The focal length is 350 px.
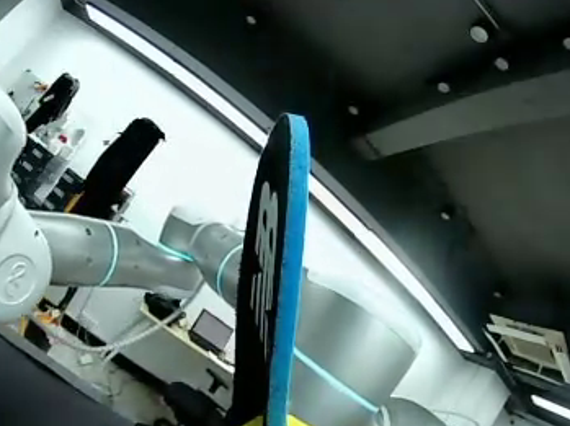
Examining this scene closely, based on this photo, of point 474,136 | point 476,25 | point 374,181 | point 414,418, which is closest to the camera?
point 414,418

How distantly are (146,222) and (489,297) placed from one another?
4100 mm

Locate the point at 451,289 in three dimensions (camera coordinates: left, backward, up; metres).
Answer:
(-1.982, -3.682, -0.831)

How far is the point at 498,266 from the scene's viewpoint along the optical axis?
3392 millimetres

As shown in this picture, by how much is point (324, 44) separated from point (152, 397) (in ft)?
11.71

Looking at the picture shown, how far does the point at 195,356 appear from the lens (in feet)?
9.46

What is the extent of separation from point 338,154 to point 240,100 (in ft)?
3.46

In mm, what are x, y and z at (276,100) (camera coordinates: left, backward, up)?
(72, -3132, 1067)

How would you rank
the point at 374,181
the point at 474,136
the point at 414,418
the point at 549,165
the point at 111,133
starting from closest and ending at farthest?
the point at 414,418 < the point at 549,165 < the point at 474,136 < the point at 111,133 < the point at 374,181

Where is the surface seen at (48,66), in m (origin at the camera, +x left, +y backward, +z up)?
(2.347, -2.703, 1.662)

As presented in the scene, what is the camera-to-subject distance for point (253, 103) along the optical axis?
3.06 metres

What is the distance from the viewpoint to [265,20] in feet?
9.61

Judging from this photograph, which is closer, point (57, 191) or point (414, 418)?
point (414, 418)

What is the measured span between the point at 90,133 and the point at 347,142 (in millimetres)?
2445

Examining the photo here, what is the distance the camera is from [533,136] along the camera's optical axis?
6.668 ft

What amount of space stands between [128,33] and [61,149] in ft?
4.03

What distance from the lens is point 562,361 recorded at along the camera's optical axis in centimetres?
233.5

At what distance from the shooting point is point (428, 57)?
7.307 ft

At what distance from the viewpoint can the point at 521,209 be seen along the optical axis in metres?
2.61

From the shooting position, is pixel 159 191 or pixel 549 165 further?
pixel 159 191

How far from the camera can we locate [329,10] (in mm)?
2450

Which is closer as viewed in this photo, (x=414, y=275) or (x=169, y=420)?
(x=169, y=420)

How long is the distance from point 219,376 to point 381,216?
2.18 m
